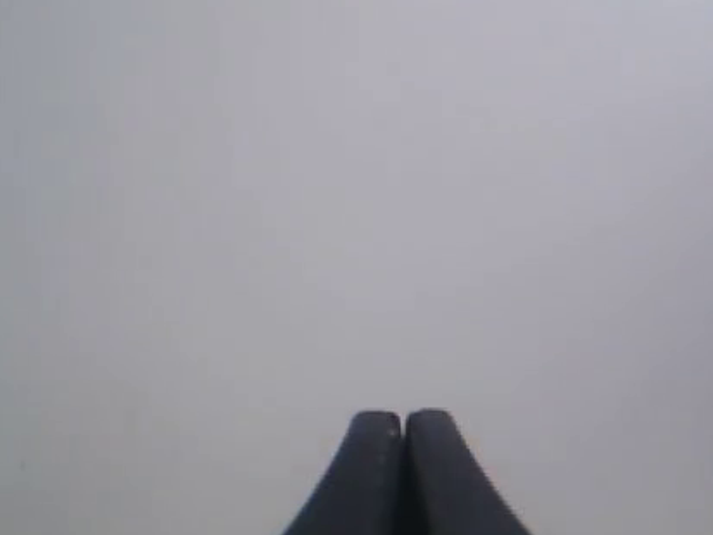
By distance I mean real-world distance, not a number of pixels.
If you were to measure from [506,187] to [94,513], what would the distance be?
1.242ft

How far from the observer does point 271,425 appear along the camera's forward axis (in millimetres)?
634

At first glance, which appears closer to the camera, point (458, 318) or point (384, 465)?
point (384, 465)

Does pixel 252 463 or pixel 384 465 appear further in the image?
pixel 252 463

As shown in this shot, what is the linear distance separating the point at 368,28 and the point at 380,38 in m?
0.011

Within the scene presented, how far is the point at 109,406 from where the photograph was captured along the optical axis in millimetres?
618

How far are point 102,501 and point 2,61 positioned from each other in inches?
12.28

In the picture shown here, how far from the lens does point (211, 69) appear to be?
575 mm

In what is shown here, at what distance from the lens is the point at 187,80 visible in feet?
1.885

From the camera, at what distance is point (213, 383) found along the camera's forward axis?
624mm

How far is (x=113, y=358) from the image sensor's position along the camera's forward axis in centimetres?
61.3

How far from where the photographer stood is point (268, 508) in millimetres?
645

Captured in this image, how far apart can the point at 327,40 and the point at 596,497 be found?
40.8 centimetres

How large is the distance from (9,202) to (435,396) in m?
0.329

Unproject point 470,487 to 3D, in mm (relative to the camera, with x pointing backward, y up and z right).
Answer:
(-94, -24, 13)

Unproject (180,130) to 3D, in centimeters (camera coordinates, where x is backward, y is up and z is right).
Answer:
(-58.2, 9.3, -11.9)

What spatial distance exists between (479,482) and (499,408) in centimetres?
56.9

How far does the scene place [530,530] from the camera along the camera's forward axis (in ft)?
2.199

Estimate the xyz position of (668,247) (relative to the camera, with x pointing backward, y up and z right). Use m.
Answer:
(-0.640, 0.015, 0.238)

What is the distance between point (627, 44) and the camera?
1.977 ft

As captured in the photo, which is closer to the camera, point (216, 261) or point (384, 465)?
point (384, 465)
